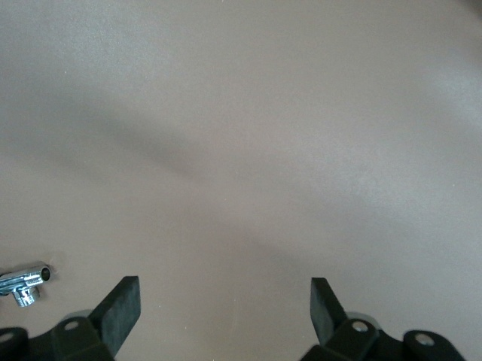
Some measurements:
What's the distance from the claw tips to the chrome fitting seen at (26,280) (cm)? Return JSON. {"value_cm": 25.6}
